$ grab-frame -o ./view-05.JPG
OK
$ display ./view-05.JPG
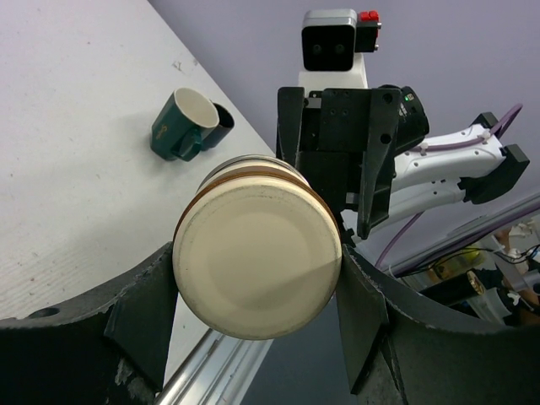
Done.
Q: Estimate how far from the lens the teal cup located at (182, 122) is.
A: approx. 20.0 inches
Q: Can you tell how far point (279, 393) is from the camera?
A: approx. 19.1 inches
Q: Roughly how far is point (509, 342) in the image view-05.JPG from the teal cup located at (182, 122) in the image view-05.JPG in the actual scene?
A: approx. 20.6 inches
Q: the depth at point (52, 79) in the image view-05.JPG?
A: approx. 19.7 inches
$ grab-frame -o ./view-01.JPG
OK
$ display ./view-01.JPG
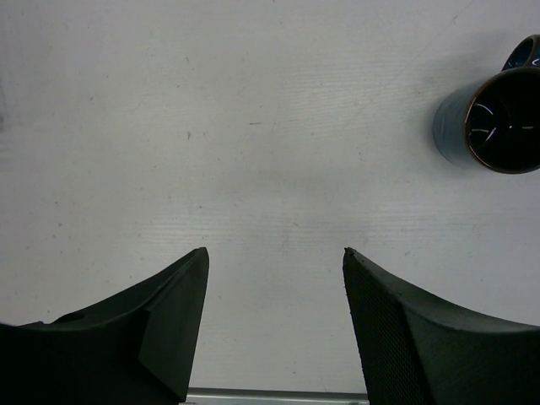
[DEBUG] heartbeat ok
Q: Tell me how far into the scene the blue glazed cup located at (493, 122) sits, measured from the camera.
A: approx. 10.2 inches
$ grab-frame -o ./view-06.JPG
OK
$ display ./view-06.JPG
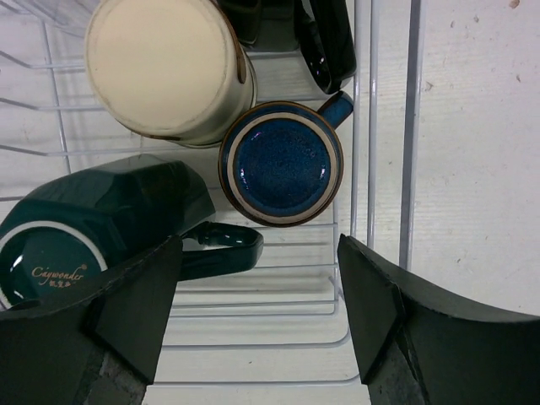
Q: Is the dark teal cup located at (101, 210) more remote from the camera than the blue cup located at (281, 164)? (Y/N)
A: N
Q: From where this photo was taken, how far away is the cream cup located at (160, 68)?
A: approx. 5.4 inches
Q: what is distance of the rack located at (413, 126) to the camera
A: approx. 9.3 inches
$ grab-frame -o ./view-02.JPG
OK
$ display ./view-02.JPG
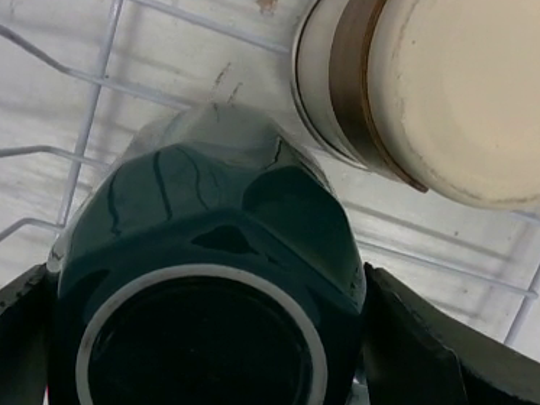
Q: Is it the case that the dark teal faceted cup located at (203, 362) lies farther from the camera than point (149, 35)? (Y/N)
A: N
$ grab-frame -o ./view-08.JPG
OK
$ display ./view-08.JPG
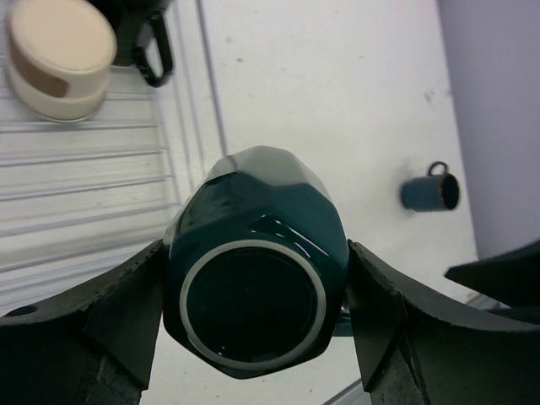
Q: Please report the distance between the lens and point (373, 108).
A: approx. 22.5 inches
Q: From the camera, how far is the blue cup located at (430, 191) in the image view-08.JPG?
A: approx. 21.3 inches
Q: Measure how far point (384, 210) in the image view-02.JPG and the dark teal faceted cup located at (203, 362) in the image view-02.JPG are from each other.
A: approx. 6.0 inches
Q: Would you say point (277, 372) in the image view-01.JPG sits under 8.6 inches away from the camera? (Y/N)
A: N
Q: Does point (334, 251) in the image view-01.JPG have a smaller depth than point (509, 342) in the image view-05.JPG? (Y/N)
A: N
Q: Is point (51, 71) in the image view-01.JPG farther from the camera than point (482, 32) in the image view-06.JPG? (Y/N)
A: Y
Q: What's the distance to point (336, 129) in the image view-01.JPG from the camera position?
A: approx. 11.2 inches
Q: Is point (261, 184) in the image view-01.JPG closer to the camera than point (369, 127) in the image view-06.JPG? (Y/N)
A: N
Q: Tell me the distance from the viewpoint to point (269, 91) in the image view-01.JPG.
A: approx. 11.3 inches
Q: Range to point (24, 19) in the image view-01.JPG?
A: approx. 11.9 inches
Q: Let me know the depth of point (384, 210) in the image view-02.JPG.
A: approx. 9.5 inches
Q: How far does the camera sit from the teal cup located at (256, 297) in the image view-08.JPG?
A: approx. 4.1 inches
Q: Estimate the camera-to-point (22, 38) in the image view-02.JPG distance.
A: approx. 8.4 inches
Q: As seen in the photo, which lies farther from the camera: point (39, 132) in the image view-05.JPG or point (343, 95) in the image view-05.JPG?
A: point (39, 132) in the image view-05.JPG
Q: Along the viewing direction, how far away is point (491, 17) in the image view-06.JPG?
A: approx. 8.5 inches
